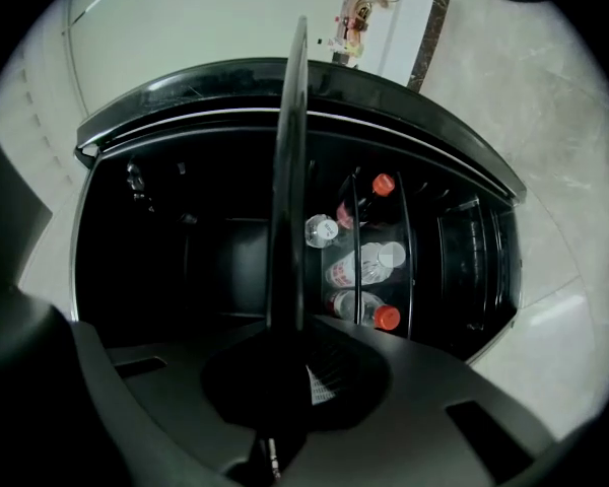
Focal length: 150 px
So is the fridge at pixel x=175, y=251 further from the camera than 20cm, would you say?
Yes
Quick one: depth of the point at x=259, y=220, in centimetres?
Close to 43cm.
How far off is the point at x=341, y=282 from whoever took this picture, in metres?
The point at x=341, y=282 sits about 0.29m away.
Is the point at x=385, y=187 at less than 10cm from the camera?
No
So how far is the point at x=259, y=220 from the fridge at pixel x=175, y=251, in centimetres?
I get 25cm.
